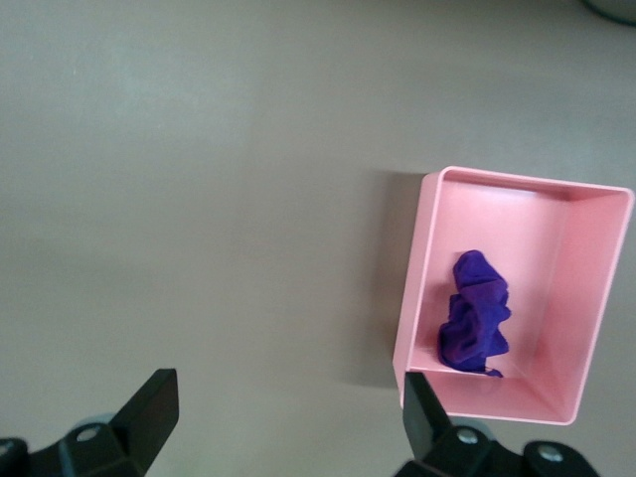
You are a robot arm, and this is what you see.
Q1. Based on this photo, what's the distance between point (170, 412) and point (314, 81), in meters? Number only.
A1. 0.474

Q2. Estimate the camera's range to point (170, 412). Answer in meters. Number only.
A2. 0.145

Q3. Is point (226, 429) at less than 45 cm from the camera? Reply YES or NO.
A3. NO.

